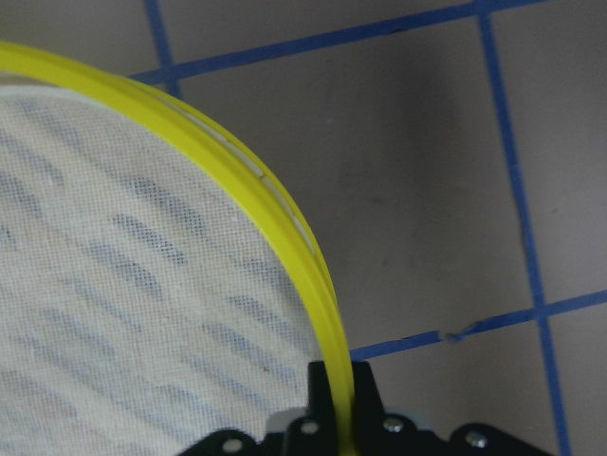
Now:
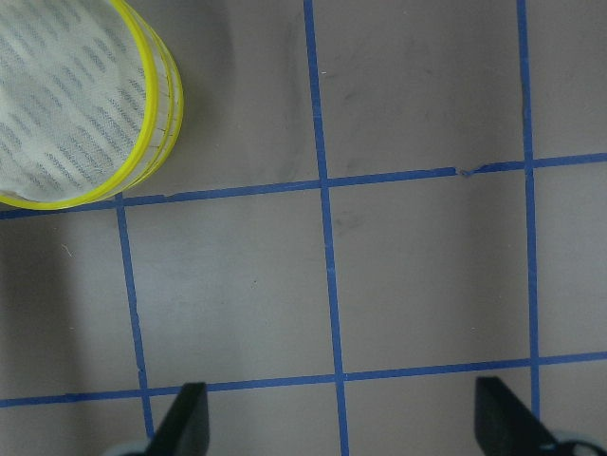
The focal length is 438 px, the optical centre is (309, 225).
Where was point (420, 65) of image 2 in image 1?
[366, 193]
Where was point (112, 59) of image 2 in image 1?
out of view
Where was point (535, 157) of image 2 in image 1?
[546, 301]
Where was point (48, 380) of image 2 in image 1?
out of view
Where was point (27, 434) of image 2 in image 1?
out of view
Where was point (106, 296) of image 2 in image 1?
out of view
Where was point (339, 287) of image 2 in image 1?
out of view
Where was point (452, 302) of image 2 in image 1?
out of view
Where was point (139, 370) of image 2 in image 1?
out of view
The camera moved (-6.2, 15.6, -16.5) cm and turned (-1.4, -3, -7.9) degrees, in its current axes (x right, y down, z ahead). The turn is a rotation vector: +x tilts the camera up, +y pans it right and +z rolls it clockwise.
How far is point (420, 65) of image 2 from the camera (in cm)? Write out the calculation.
Same point in image 1: (366, 193)
Lens distortion: small
Without the rotation = (366, 193) rotated by (1.4, 3, 7.9) degrees = (394, 192)
Parallax in y = 192 − 65 = 127 px
Pixels from centre = 192 − 225 = -33 px
Depth = (focal length × move down − pixels from centre × move ahead) / parallax = (438 × 15.6 − (-33) × (-16.5)) / 127 = (6832.8 − 544.5) / 127 = 6288.3 / 127 = 49.5 cm
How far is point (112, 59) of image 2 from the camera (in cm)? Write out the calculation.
Same point in image 1: out of view, so can't triangulate
Depth ≈ 41.6 cm
